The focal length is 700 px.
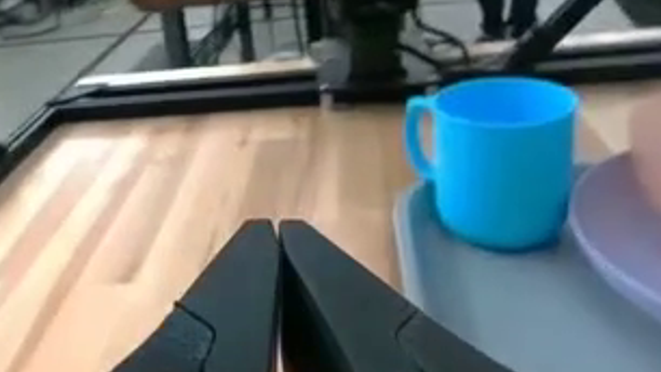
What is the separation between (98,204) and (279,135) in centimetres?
19.8

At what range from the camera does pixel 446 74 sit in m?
0.757

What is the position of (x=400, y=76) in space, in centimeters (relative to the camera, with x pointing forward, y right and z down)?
(76.3, 7.2, -11.7)

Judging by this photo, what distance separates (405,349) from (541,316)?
14.12 inches

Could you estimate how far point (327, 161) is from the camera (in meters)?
0.630

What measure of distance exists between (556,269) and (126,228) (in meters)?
0.308

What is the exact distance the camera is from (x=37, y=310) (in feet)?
1.454

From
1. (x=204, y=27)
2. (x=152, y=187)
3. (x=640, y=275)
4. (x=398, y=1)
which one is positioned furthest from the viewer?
(x=204, y=27)

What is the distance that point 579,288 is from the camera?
0.429 m

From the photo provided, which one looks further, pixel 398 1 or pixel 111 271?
pixel 398 1

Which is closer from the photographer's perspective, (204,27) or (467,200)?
(467,200)

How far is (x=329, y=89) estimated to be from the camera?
29.67 inches

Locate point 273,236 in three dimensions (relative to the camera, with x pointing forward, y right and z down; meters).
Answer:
(0.100, -0.008, 0.007)

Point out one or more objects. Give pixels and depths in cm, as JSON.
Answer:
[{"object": "cup", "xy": [493, 158], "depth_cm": 43.8}]

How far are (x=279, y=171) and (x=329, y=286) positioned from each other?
1.747 ft

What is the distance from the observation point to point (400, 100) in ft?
2.465

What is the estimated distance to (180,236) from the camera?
0.523m

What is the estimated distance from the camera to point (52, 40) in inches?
196.17
